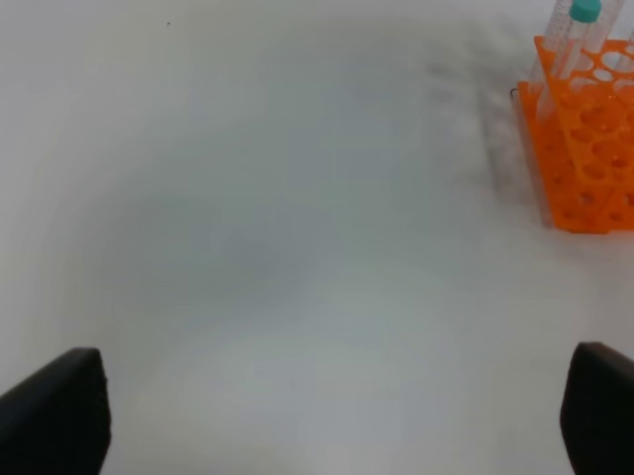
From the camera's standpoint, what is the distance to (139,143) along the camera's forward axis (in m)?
0.501

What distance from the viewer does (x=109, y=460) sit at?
0.347 m

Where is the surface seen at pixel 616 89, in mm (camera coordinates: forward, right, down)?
(481, 233, -121)

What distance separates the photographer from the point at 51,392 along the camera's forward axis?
3.94 inches

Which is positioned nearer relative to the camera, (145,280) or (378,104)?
(145,280)

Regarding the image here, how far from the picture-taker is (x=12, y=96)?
0.529 meters

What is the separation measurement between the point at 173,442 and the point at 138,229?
16.6 cm

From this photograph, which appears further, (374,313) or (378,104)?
(378,104)

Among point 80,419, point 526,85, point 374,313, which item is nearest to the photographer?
point 80,419

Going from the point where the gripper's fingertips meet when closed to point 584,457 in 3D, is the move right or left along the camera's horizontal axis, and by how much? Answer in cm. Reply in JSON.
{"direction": "right", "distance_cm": 4.7}

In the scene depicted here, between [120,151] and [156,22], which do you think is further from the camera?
[156,22]

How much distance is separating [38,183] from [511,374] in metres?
0.375

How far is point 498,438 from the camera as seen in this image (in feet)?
1.194

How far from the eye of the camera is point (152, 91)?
54.2 centimetres

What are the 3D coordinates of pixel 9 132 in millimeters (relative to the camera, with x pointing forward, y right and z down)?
(502, -260, -91)

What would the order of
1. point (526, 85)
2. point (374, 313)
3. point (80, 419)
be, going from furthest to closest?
point (526, 85) > point (374, 313) > point (80, 419)

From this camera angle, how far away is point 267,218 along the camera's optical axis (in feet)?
1.506

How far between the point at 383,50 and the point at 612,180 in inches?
10.56

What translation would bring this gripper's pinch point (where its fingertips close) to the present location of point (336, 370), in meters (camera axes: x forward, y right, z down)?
(0.262, 0.005, 0.053)

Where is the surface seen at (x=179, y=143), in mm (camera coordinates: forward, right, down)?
(503, -120, -82)

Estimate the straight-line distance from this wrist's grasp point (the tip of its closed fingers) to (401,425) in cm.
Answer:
25.9

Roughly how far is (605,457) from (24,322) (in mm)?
378

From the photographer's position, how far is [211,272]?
0.426 meters

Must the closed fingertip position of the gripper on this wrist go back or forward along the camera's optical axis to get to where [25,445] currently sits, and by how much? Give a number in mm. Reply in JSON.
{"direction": "back", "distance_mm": 32}

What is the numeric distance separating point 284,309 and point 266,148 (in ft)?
0.515

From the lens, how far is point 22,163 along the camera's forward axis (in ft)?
1.577

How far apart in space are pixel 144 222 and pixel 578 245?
1.072 ft
